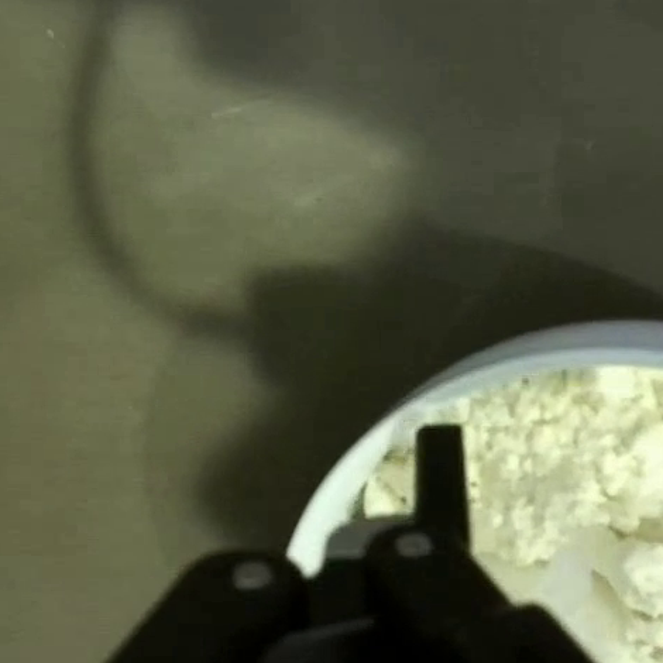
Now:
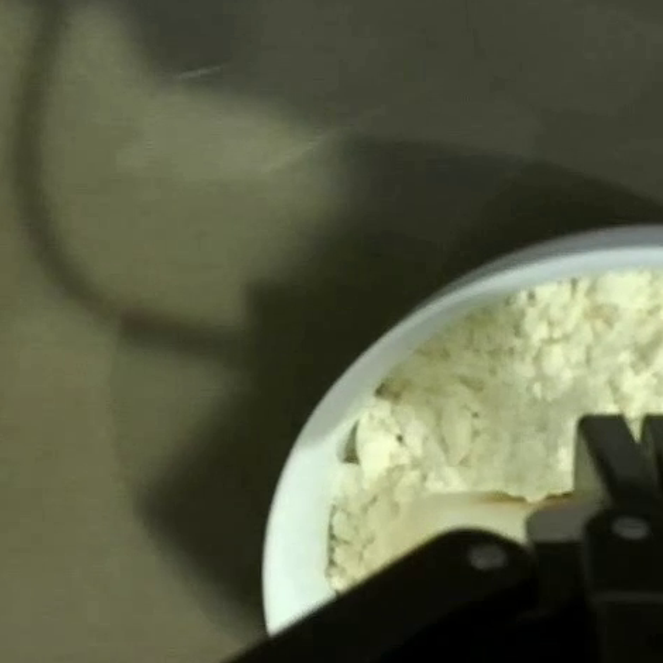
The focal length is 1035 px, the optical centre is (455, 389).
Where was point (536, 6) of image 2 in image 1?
[547, 109]
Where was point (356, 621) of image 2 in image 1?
on the gripper
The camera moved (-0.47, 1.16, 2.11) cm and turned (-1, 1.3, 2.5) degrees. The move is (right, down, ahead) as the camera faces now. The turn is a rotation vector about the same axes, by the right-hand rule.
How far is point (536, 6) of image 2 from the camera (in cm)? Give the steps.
Same point in image 1: (547, 109)
Lens distortion: small
With the camera's turn undone = (547, 109) rotated by (1, -1.3, -2.5) degrees = (511, 87)
Parallax in y = 87 - 6 = 81 px
Pixels from centre = 87 - 389 = -302 px
Depth = (focal length · move down - pixels from centre · move ahead) / parallax = (1035 · 1.16 - (-302) · 2.11) / 81 = (1200.6 - (-637.22)) / 81 = 1837.82 / 81 = 22.7 cm
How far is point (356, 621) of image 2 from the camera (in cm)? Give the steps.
Same point in image 1: it moves with the camera, so can't triangulate
Estimated depth ≈ 10.8 cm
